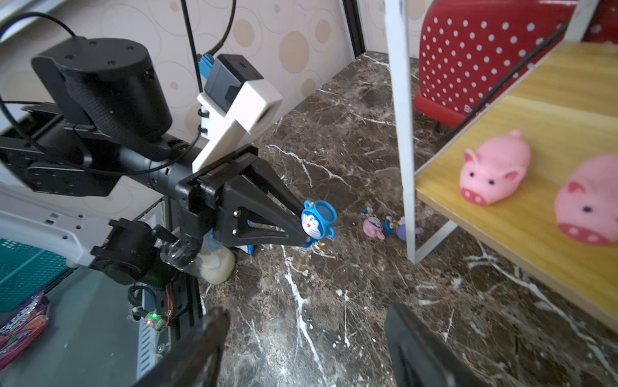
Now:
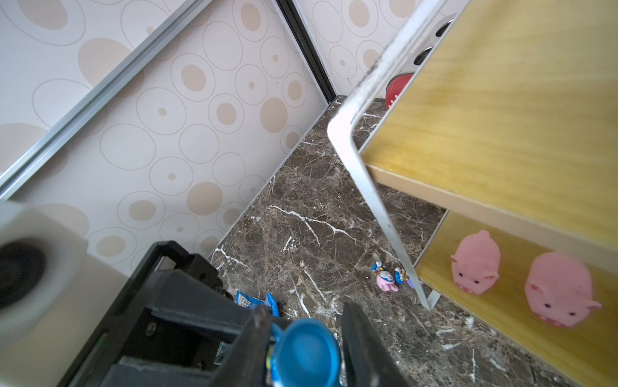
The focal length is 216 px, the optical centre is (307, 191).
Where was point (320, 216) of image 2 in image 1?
[318, 161]
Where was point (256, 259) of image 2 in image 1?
hidden
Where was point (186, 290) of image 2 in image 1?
moved
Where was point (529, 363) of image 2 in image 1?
[514, 334]
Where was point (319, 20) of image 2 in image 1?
out of view
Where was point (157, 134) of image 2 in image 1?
[165, 31]
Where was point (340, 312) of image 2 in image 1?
[317, 252]
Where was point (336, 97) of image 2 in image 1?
[365, 51]
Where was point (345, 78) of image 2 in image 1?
[380, 29]
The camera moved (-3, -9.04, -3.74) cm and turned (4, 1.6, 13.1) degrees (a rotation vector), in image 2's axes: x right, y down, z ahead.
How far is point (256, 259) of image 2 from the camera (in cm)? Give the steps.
Same point in image 1: hidden, so can't triangulate
Estimated depth ≈ 56.5 cm
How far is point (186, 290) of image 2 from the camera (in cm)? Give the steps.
Same point in image 1: it moved, so can't triangulate
Estimated depth ≈ 11.1 cm
